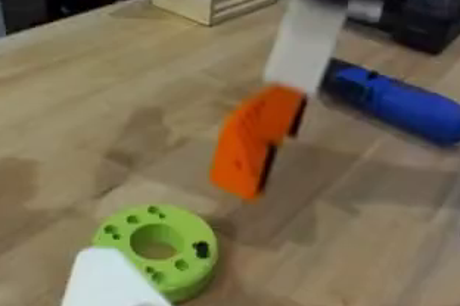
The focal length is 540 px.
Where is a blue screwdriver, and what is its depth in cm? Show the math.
Position in the image: (403, 105)
Edges: (399, 127), (416, 88)
Size in pixels = sqrt((416 - 399)^2 + (127 - 88)^2) = 43 px
True size ≈ 4.4 cm
Distance from the camera = focal length * true size / size in pixels = 540 * 4.4 / 43 = 55.3 cm
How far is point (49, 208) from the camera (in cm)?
43.0
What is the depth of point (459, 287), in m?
0.406
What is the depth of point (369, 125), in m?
0.589
